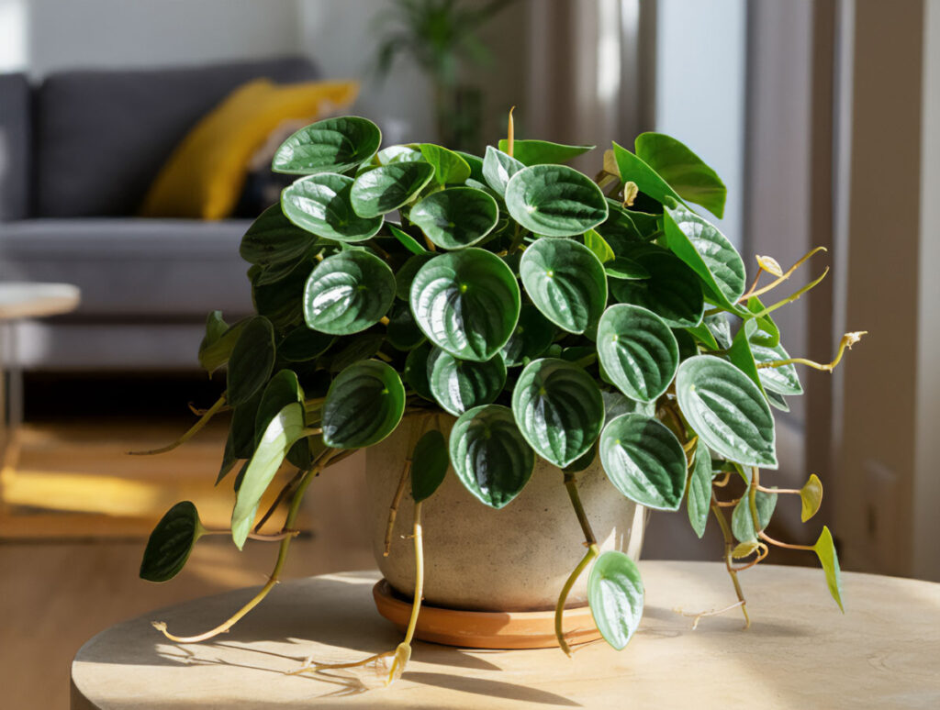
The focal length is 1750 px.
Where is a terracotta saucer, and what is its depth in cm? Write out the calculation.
Location: (485, 625)
Edge pixels: (380, 614), (599, 636)
Span in the image = sqrt((599 - 380)^2 + (636 - 614)^2) = 220 px
Actual span ≈ 12.4 cm
Distance = focal length * actual span / span in the image = 1750 * 12.4 / 220 = 98.6 cm
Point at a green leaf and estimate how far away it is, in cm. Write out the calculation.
Location: (264, 468)
Edge pixels: (232, 539), (296, 402)
Span in the image = sqrt((296 - 232)^2 + (539 - 402)^2) = 151 px
Actual span ≈ 7.9 cm
Distance = focal length * actual span / span in the image = 1750 * 7.9 / 151 = 91.6 cm
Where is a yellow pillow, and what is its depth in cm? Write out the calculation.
Location: (234, 145)
Edge pixels: (144, 216), (356, 83)
Span in the image = sqrt((356 - 144)^2 + (216 - 83)^2) = 250 px
Actual span ≈ 61.7 cm
Distance = focal length * actual span / span in the image = 1750 * 61.7 / 250 = 431.9 cm
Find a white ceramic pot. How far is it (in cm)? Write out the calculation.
Location: (492, 537)
Edge pixels: (371, 517), (638, 548)
Span in the image = sqrt((638 - 371)^2 + (548 - 517)^2) = 269 px
Actual span ≈ 14.9 cm
Distance = focal length * actual span / span in the image = 1750 * 14.9 / 269 = 96.9 cm
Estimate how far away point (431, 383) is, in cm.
89.8
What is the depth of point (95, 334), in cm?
372.7
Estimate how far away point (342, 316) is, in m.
0.910
